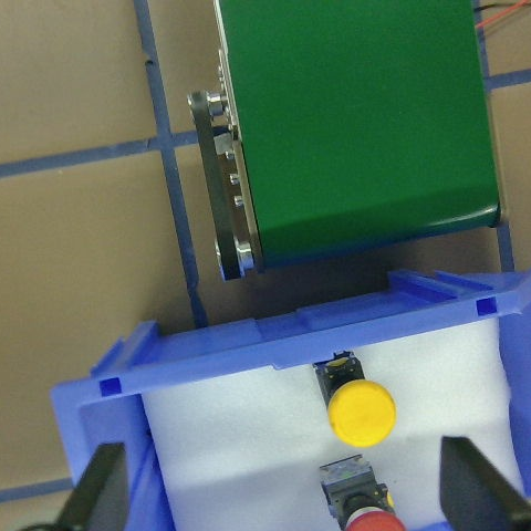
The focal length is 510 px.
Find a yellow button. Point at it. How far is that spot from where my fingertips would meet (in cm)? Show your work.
Where the fingertips would meet: pixel (280, 450), depth ≈ 16.0 cm
Yellow button: pixel (362, 408), depth ≈ 32.5 cm
Ahead = object depth - fingertip depth = 32.5 - 16.0 = 16.5 cm
Right of the fingertips ≈ 6.4 cm
Down from the fingertips ≈ 3.3 cm
Straight-line distance = sqrt(ahead^2 + right^2 + down^2) = sqrt(16.5^2 + 6.4^2 + 3.3^2) = 18.0 cm
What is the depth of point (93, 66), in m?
0.37
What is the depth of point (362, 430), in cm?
32.7
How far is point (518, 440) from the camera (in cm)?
38.5
